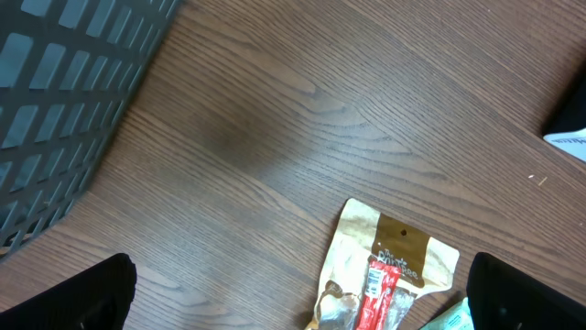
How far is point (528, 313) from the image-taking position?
0.228 ft

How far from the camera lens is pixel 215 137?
330 millimetres

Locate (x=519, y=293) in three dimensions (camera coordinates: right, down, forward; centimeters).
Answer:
(5.5, 3.1, 7.2)

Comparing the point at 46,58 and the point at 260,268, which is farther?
the point at 260,268

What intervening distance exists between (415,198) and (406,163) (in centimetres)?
4.4

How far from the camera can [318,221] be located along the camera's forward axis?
354 millimetres

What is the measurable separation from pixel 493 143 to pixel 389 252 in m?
0.177

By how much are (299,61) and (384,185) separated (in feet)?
0.558

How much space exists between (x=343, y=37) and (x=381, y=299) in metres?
0.291

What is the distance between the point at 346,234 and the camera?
1.133 feet

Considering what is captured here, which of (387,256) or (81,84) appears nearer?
(81,84)

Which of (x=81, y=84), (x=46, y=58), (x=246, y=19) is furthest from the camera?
(x=246, y=19)

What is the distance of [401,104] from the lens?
1.094 feet

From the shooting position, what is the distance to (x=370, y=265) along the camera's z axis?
0.332m

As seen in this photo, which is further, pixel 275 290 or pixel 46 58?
pixel 275 290

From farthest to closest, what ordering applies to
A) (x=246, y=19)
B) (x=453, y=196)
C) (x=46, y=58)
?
1. (x=453, y=196)
2. (x=246, y=19)
3. (x=46, y=58)

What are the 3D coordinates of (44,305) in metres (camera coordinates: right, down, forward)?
(-0.053, 0.029, 0.062)

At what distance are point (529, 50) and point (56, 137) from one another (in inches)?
18.07

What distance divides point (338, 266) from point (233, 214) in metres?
0.137

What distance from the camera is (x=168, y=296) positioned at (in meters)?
0.363

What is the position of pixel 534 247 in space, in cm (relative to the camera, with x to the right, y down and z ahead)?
(30.4, 10.3, 37.4)

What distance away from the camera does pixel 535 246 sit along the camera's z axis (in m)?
0.373

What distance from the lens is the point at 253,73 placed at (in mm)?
319
